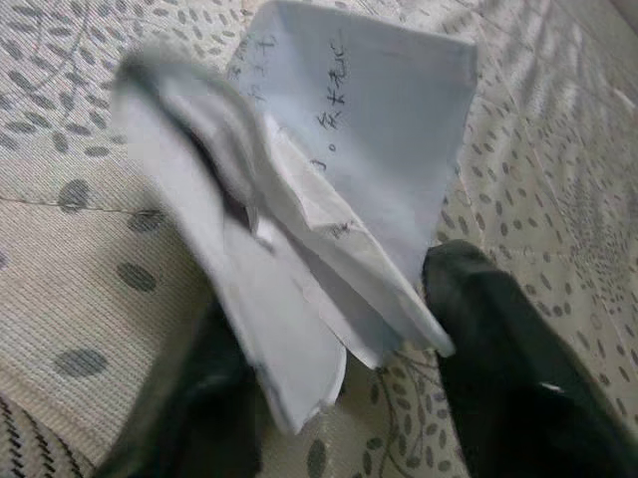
Query: If I drew a straight line from pixel (x=115, y=426) to pixel (x=508, y=76), how long would it be? I need it in millimetres. Format: JSON
Result: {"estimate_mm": 285}
Query: Find which of pixel (x=115, y=426) and pixel (x=403, y=388) lies farther from the camera. Format: JSON
Result: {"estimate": "pixel (x=403, y=388)"}
Query: Who's farther from the camera here, pixel (x=158, y=244) or pixel (x=623, y=101)? Format: JSON
Result: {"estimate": "pixel (x=623, y=101)"}
Query: Seen from the camera, which is farther off, pixel (x=384, y=120) or pixel (x=508, y=76)? Format: JSON
Result: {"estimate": "pixel (x=508, y=76)"}
Query: Say how far pixel (x=316, y=167) is from pixel (x=158, y=244). I need it in millimetres. Format: JSON
Result: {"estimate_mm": 40}
Query: depth of pixel (x=316, y=167)
I need it in millimetres. Format: JSON
Result: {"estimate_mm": 97}
